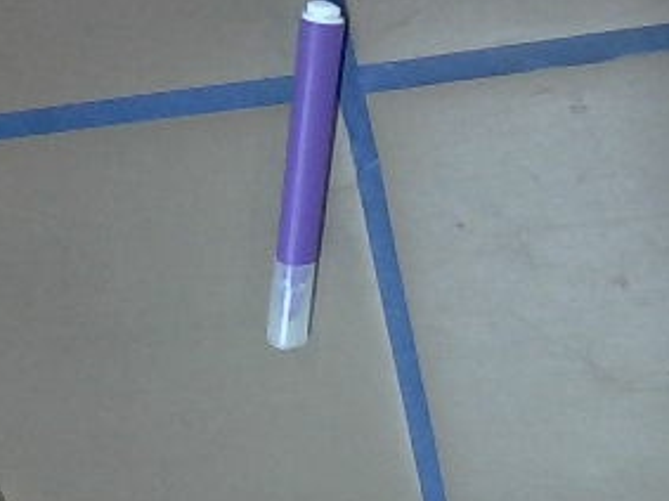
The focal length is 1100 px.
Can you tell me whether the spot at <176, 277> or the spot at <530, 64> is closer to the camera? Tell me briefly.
The spot at <530, 64>.
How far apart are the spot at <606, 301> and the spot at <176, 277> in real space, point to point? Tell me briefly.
Roughly 6.8 inches.
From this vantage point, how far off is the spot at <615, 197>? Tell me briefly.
Depth: 15.1 inches.
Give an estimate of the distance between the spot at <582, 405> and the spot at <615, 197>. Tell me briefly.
About 3.3 inches apart.
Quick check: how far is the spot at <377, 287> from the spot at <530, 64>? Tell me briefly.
The distance is about 4.1 inches.
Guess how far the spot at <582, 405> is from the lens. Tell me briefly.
Estimated at 16.2 inches.
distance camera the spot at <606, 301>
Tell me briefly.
15.6 inches.
